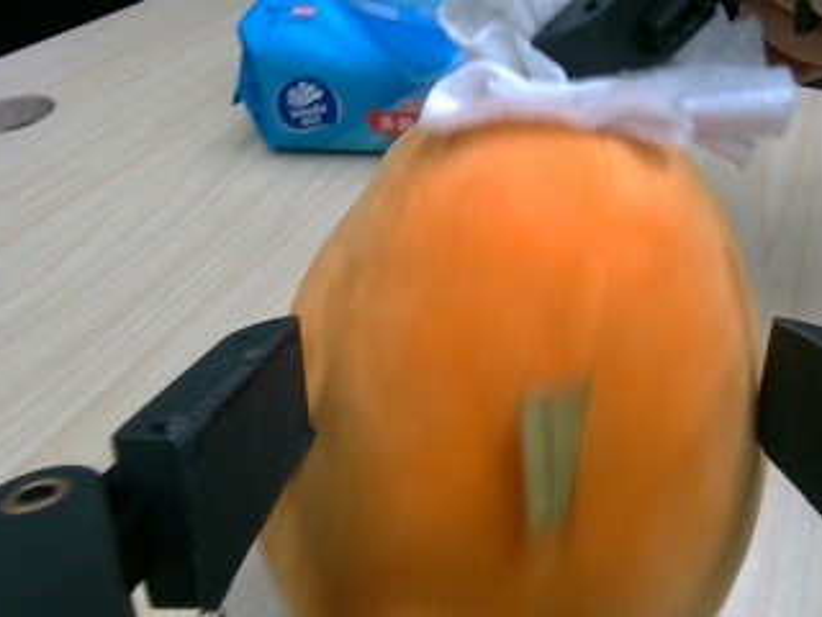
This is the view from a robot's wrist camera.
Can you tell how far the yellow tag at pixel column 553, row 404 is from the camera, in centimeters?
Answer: 8.5 cm, roughly.
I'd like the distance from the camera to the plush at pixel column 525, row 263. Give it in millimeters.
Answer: Roughly 89 mm from the viewpoint.
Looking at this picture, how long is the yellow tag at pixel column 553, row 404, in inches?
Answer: Maybe 0.8 in.
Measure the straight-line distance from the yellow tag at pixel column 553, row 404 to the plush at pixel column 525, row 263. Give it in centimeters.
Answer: Roughly 2.2 cm in a straight line.
